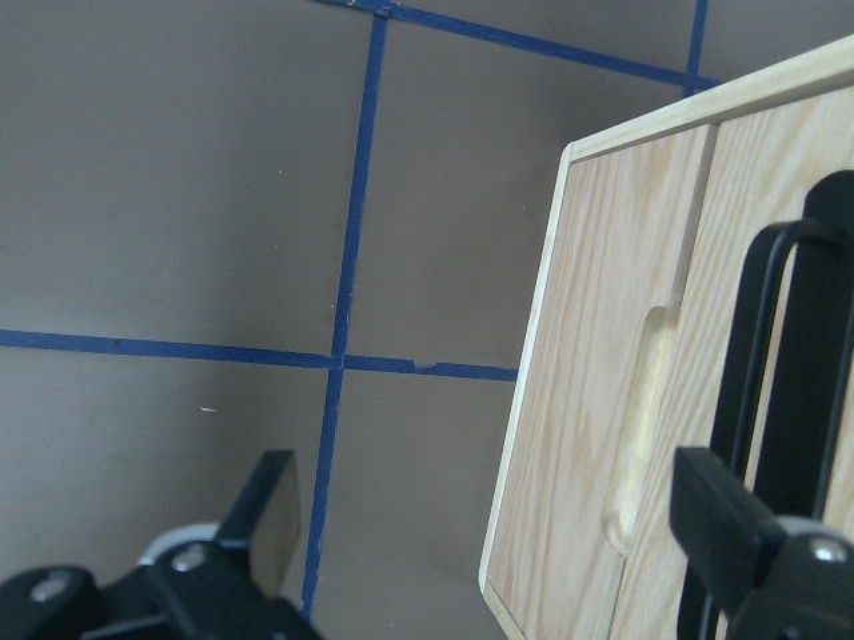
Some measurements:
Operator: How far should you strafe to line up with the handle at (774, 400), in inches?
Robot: right 4.1
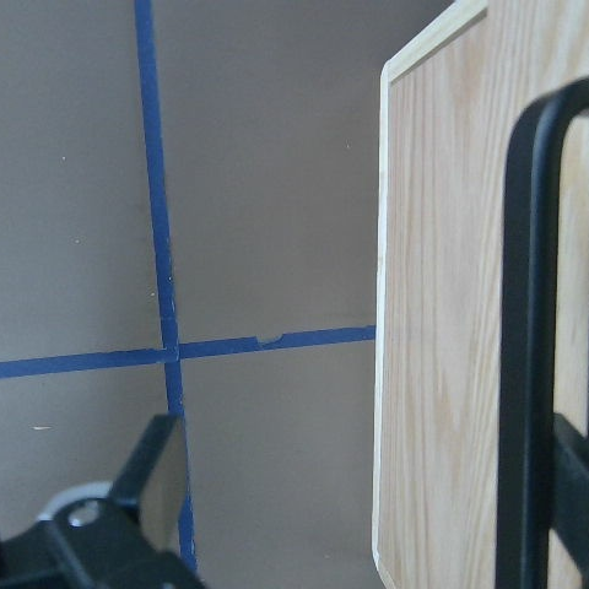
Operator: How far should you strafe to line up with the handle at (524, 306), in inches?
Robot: right 1.5
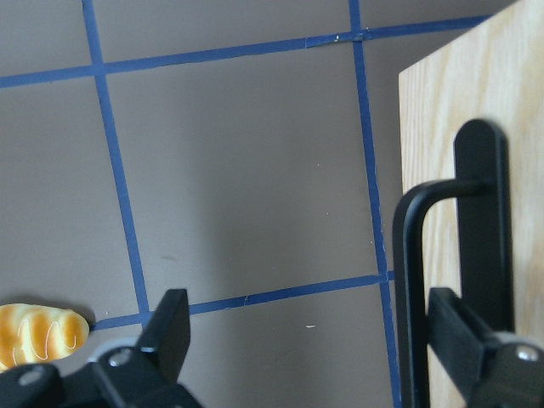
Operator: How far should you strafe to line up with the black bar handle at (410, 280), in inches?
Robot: right 1.4
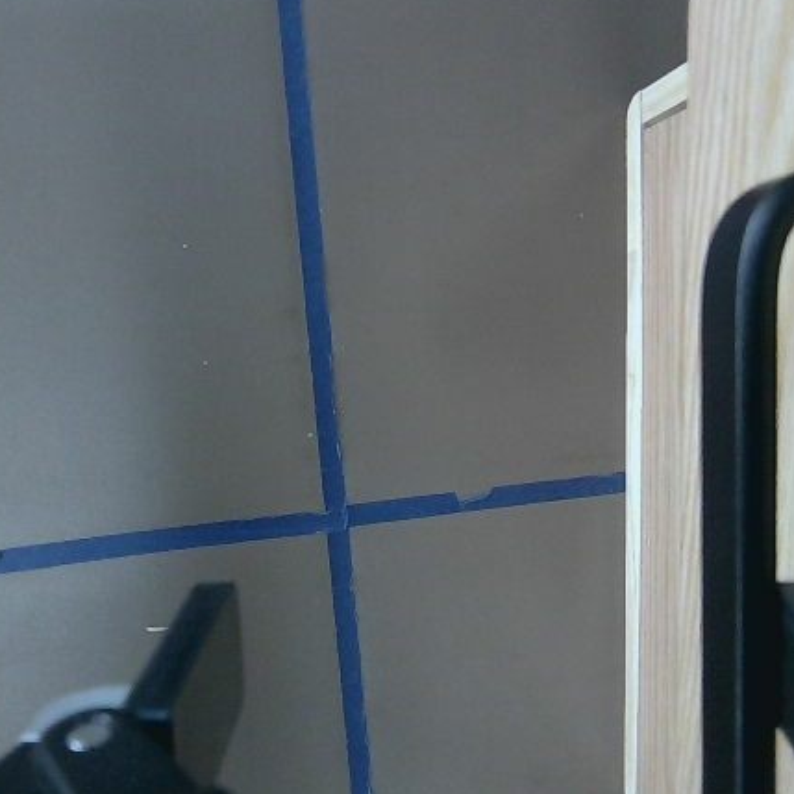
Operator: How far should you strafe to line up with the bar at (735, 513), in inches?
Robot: right 1.4
